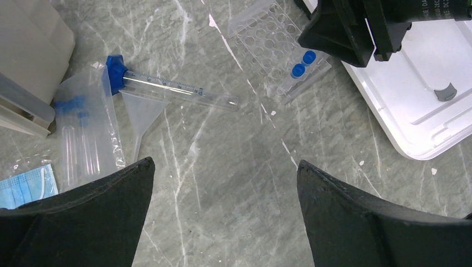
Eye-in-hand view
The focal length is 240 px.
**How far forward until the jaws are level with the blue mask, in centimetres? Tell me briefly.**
Estimated 5.8 cm.

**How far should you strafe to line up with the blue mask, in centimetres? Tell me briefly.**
25.8 cm to the left or so.

